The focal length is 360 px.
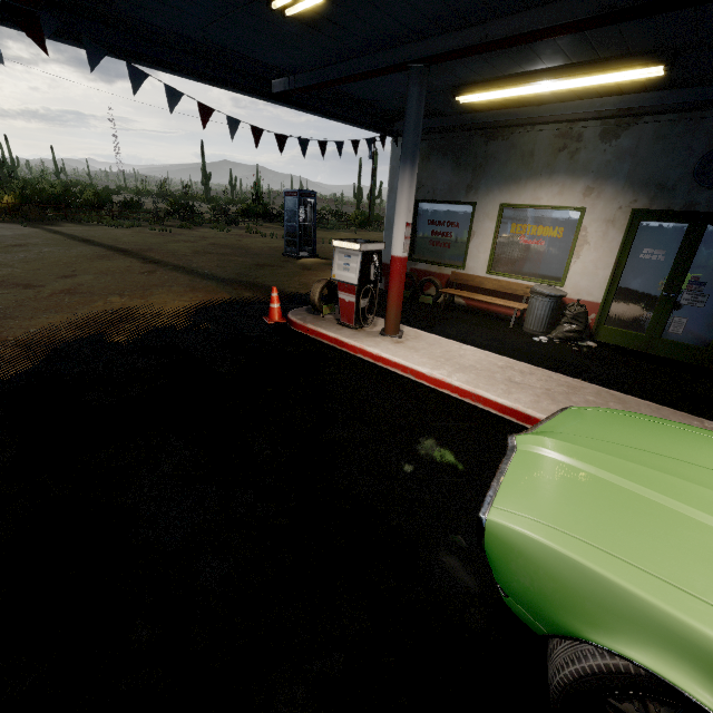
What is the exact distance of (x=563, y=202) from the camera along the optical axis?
723 centimetres

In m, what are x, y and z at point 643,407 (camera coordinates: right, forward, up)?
(3.58, 4.45, -0.63)

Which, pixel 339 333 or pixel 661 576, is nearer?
pixel 661 576

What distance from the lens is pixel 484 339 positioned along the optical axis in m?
7.10

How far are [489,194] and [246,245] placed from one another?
13.6m

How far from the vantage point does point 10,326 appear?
20.2ft

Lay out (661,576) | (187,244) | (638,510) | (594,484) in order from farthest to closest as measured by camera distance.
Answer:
(187,244), (594,484), (638,510), (661,576)

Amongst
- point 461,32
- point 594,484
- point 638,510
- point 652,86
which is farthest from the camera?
point 652,86

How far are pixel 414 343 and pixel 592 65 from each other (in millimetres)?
4538

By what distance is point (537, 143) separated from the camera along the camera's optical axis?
7.27m

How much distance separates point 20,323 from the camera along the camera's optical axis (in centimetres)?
630

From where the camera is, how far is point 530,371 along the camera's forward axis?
207 inches

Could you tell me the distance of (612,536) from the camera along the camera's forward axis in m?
1.67

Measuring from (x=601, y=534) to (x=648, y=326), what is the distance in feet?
22.8

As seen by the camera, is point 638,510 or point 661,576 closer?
point 661,576

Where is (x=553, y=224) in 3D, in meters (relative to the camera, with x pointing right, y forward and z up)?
(4.13, 7.49, 2.77)

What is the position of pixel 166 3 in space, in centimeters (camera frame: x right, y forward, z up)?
(-219, 412, 407)

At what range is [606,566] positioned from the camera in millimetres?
1533

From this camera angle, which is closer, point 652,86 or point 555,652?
point 555,652

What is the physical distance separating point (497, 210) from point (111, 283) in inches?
385

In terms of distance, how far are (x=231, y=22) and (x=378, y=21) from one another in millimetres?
1858

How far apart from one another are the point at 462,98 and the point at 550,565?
7.11m

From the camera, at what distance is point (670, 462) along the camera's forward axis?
2141 mm
